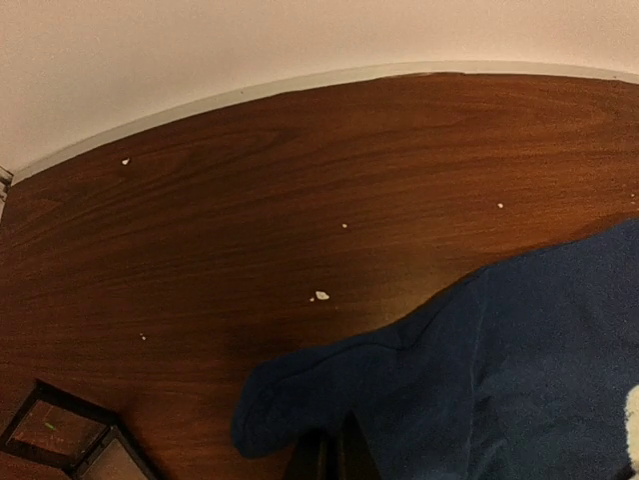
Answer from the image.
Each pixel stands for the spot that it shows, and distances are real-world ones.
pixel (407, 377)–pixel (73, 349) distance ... 24.5 cm
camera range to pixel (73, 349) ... 20.3 cm
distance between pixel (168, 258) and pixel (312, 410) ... 14.2 cm
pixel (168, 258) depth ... 22.1 cm
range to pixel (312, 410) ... 17.7 cm
